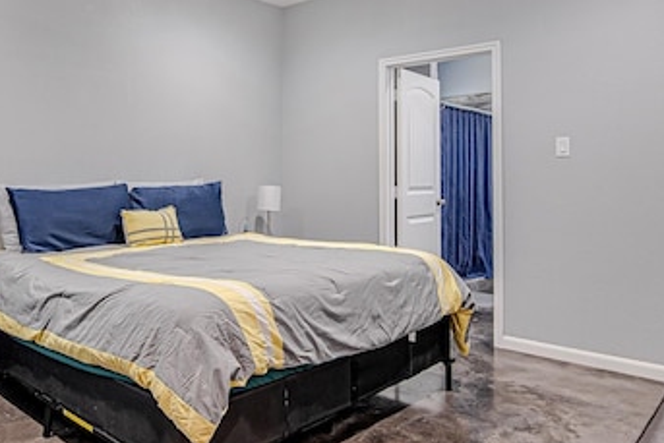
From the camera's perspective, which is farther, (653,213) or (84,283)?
(653,213)

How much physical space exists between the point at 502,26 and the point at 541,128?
0.77 m

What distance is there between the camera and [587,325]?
4.26 m

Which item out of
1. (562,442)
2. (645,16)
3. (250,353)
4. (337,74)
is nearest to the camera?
(250,353)

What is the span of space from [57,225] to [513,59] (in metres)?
3.22

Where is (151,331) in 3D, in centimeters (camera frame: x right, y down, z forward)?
(-64, 39, 214)

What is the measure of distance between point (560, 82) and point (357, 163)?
1.65m

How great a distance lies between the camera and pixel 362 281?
293cm

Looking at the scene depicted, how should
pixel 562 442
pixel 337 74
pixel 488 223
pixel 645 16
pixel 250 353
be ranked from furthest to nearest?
pixel 488 223 > pixel 337 74 > pixel 645 16 > pixel 562 442 > pixel 250 353

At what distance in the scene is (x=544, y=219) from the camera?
4.36m

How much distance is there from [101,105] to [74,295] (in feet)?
6.60

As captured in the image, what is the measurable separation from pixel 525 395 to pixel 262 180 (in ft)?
9.15

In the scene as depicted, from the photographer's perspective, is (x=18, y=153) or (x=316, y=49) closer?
(x=18, y=153)

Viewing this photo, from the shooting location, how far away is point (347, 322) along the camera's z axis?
280 centimetres

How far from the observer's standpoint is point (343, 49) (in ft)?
17.1

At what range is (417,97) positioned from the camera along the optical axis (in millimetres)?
5318

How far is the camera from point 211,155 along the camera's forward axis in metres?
4.98

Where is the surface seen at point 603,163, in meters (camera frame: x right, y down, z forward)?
(1.63, -0.38, 4.13)

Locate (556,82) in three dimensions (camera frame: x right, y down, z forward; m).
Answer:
(1.43, -0.93, 4.26)

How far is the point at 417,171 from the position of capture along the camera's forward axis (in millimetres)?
5314

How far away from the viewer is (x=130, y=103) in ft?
14.0

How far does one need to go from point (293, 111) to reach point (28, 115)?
257cm
